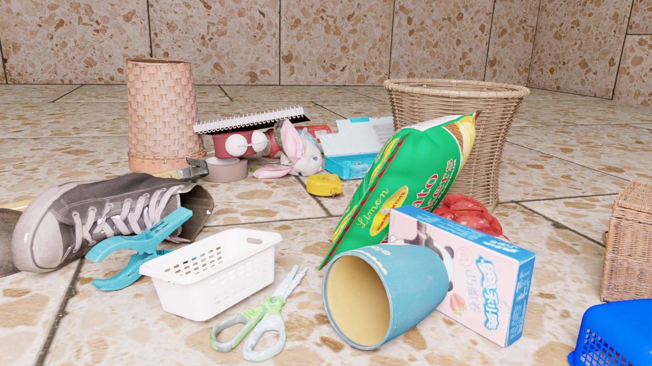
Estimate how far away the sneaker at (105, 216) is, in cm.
56.0
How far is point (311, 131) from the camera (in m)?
1.034
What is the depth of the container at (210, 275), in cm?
47.2
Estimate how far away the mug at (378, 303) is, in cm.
44.5
